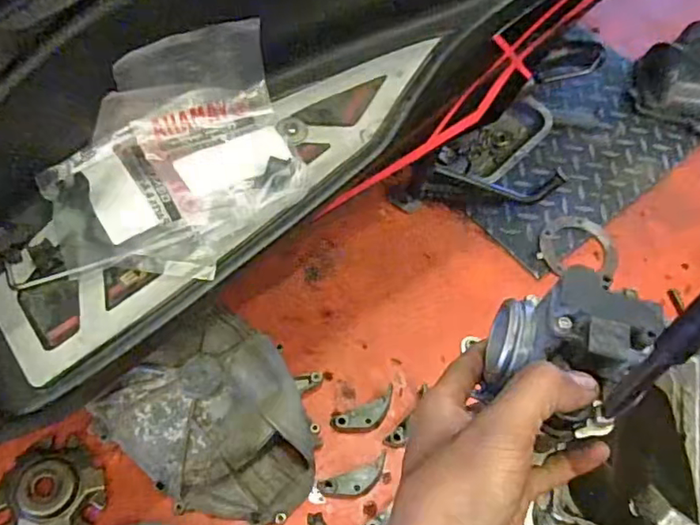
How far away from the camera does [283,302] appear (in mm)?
746

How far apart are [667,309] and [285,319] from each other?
564mm

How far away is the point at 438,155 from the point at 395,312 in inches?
9.84

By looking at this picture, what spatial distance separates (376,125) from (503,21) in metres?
0.16

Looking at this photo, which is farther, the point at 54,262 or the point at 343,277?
the point at 343,277

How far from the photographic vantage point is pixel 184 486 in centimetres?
58.4

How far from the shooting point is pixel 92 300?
1.173 feet

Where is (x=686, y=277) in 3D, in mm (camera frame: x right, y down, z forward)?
(489, 27, 851)

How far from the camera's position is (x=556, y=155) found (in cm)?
93.8

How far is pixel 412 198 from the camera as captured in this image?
2.864 ft

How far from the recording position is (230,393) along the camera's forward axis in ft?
1.96

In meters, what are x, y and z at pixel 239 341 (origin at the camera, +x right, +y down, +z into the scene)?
(-0.129, 0.092, 0.630)

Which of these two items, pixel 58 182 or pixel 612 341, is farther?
pixel 58 182

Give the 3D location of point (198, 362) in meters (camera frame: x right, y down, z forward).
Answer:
(-0.166, 0.110, 0.590)

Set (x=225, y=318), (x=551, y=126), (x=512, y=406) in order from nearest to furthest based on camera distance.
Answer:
(x=512, y=406) → (x=225, y=318) → (x=551, y=126)

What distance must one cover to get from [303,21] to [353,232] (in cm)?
42.9

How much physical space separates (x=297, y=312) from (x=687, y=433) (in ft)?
1.75

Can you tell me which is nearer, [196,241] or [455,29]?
[196,241]

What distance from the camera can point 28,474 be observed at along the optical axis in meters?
0.59

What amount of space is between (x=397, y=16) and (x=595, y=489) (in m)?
0.57

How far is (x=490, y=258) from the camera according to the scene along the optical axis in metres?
0.85

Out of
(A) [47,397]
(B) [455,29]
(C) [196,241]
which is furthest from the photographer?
(B) [455,29]

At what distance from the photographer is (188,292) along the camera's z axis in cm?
37.3
